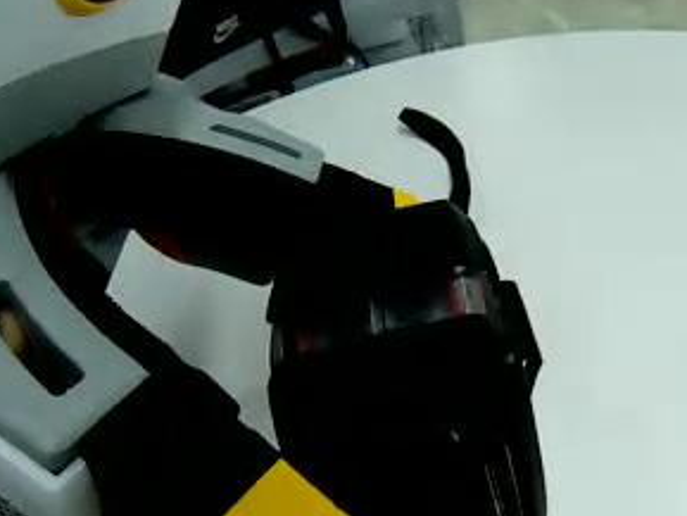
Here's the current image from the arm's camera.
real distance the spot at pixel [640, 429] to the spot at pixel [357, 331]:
98 millimetres.
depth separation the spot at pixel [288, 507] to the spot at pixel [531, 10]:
2322 millimetres.
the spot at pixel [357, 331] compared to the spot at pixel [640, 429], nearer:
The spot at pixel [357, 331].
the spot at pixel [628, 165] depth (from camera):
222 millimetres.
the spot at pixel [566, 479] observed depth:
124 millimetres.
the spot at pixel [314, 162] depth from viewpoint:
154 millimetres.
